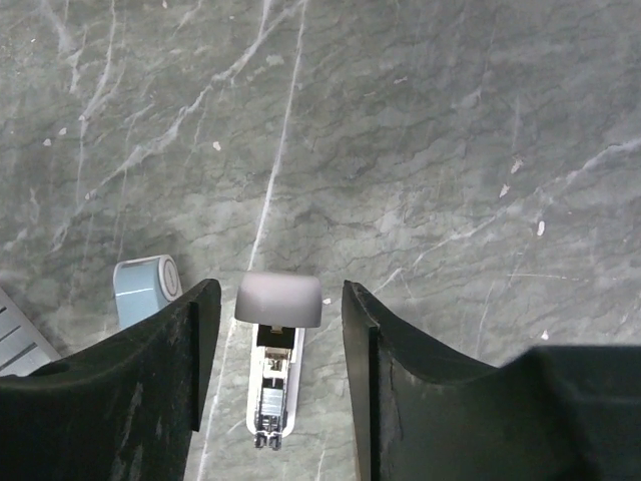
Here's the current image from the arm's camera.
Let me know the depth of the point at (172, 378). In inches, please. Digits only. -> 3.7
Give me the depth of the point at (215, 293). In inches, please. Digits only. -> 5.7
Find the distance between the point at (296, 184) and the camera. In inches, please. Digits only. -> 9.5
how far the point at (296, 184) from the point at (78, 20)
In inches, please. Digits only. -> 5.6
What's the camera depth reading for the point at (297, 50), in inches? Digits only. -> 8.9
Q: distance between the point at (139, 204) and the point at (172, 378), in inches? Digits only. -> 6.7
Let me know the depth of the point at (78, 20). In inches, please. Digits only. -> 8.5
